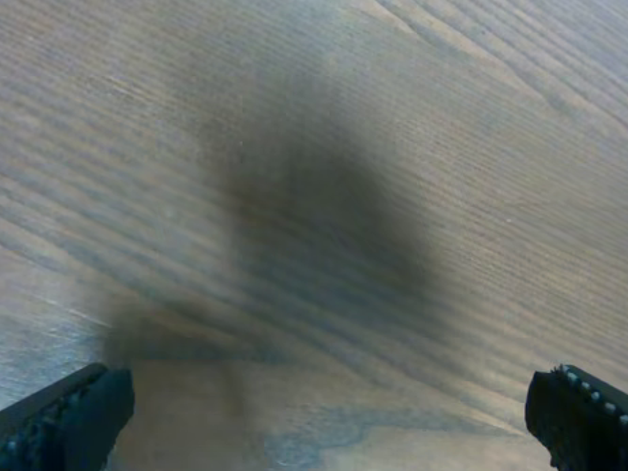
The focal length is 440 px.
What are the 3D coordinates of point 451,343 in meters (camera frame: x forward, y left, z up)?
(0.193, -0.061, -0.048)

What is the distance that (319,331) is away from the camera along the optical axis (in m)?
0.180

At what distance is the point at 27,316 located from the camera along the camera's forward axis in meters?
0.156

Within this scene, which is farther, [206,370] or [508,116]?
[508,116]

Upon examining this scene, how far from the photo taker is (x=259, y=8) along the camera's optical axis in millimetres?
218

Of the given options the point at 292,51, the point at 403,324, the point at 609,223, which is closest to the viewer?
the point at 403,324

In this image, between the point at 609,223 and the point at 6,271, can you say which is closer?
the point at 6,271

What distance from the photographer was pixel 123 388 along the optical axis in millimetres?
148

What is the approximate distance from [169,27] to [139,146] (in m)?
0.061

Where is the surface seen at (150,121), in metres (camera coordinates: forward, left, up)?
(0.187, 0.068, 0.047)

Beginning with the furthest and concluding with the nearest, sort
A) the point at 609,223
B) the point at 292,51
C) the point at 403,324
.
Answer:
1. the point at 609,223
2. the point at 292,51
3. the point at 403,324

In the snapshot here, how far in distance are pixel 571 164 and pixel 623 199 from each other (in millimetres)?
39

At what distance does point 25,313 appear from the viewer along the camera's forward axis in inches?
6.12

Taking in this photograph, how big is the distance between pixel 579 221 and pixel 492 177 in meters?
0.057

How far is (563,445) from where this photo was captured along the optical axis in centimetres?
8.9

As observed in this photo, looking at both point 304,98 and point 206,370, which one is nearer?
point 206,370

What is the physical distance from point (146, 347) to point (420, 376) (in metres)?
0.110

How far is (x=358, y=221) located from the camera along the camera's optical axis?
0.653 feet

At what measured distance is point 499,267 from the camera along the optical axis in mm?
211

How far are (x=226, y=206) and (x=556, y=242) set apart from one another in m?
0.168

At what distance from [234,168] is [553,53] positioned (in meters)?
0.216

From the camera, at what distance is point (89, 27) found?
0.628ft

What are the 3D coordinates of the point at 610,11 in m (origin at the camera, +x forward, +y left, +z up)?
(0.297, -0.207, 0.156)
